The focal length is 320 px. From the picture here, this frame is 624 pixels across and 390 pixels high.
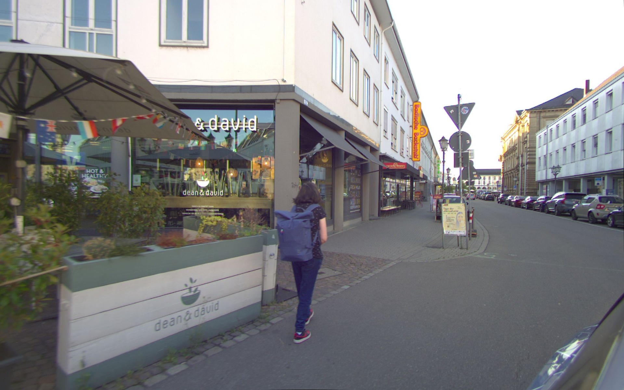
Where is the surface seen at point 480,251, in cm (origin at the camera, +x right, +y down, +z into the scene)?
(442, 149, 826)

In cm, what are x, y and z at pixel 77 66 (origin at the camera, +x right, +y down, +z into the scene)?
(-180, -94, 253)

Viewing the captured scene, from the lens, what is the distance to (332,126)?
12.3 meters

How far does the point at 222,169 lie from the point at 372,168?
8498 mm

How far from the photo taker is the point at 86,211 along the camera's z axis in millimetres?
6064

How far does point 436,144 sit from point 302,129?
64163 millimetres

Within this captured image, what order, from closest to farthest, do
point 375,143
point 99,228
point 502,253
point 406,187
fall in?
point 99,228 → point 502,253 → point 375,143 → point 406,187

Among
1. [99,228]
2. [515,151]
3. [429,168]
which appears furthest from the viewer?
[515,151]

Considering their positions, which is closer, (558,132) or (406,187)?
(406,187)

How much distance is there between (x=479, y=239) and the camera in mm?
10535

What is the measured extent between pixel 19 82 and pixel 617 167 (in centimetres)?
4034

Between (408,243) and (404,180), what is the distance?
20.6m

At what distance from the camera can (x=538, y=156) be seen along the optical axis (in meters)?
61.2

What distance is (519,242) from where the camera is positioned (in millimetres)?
9780

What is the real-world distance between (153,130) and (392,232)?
344 inches

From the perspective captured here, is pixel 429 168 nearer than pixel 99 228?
No

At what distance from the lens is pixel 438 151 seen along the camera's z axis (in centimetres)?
7783

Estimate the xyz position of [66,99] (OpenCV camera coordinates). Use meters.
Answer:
(-4.19, -1.53, 5.59)

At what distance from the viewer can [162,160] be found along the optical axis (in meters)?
13.5

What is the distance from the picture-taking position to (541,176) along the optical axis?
53255mm

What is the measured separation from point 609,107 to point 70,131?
41.3 meters

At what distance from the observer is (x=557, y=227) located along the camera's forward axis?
14651mm
